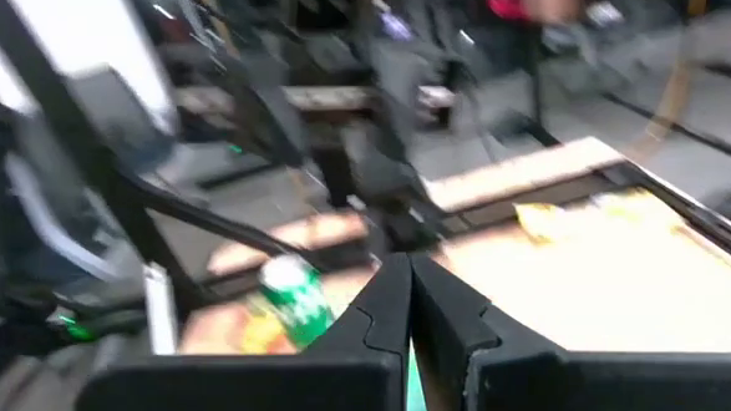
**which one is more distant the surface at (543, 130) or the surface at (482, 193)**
The surface at (543, 130).

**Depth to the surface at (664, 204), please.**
Approximately 0.558 m.

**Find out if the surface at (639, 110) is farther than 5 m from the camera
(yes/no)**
No.

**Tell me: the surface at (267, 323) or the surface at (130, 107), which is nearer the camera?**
The surface at (267, 323).

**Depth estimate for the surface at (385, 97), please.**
Approximately 0.244 m.

